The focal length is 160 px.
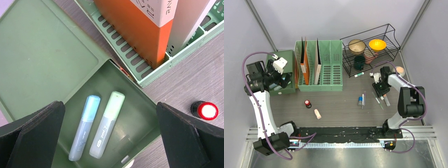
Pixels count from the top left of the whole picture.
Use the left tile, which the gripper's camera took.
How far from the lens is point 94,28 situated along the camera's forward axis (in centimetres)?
47.8

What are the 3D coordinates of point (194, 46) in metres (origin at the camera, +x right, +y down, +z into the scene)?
(0.175, -0.079, 0.339)

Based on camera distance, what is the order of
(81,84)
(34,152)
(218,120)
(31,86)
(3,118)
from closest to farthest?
1. (34,152)
2. (81,84)
3. (31,86)
4. (218,120)
5. (3,118)

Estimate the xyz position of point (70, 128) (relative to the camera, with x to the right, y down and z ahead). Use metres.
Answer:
(-0.078, 0.082, 0.297)

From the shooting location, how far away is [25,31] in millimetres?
264

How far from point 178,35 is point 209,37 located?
0.283 ft

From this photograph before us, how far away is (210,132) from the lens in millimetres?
75

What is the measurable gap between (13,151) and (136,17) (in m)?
0.221

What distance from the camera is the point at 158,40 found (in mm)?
234

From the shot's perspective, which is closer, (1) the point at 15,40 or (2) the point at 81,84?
(2) the point at 81,84

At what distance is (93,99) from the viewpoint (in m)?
0.270

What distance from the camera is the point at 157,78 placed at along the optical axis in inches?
16.09

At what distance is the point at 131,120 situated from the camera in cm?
27.2

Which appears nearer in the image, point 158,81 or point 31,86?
point 31,86

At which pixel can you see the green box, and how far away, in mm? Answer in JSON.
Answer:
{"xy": [137, 118], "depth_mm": 270}

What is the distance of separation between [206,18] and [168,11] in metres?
0.285

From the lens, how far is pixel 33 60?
0.255 m

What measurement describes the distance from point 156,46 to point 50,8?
6.98 inches
